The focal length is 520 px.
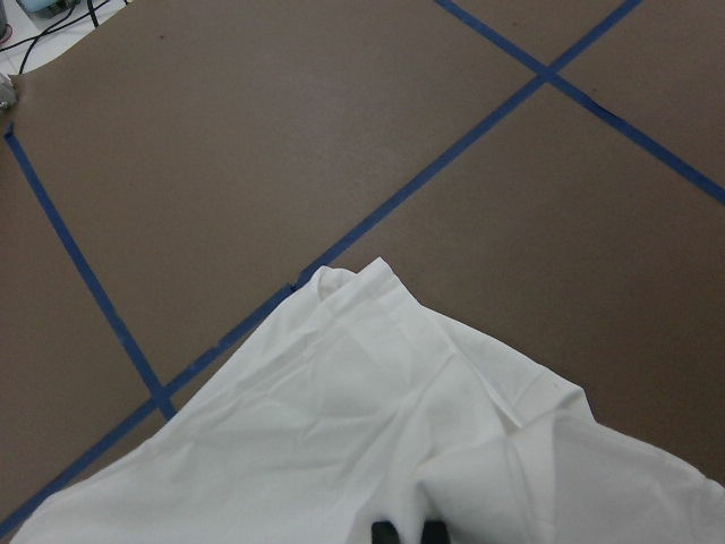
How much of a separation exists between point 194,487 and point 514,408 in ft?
0.719

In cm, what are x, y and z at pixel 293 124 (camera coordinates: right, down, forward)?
(-6.1, -12.8, 46.0)

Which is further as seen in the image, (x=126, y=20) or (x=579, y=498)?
(x=126, y=20)

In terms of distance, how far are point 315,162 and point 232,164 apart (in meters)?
0.076

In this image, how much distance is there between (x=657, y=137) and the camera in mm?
382

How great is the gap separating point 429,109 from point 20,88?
44.1 centimetres

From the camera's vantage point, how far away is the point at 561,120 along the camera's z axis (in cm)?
40.4

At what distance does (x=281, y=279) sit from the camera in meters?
0.404

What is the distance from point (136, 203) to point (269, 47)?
194 millimetres

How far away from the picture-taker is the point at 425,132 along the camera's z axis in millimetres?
428

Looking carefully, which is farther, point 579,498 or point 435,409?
point 435,409

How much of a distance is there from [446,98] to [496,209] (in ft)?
0.370

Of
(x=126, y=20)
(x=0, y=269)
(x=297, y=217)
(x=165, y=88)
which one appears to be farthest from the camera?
(x=126, y=20)

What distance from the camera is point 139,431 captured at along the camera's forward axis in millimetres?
382

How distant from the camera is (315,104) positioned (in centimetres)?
46.4

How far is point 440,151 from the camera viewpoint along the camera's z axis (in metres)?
0.418

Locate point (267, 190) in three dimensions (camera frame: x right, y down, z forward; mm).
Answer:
(-80, -66, 438)

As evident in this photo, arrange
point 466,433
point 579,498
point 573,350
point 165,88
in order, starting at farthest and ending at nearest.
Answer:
1. point 165,88
2. point 573,350
3. point 466,433
4. point 579,498

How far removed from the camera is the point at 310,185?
431 millimetres

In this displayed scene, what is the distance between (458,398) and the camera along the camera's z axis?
33.1 centimetres

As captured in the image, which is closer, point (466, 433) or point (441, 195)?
point (466, 433)

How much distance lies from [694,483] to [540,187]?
0.211 m

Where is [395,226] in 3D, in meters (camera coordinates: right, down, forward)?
(0.024, -0.034, 0.401)
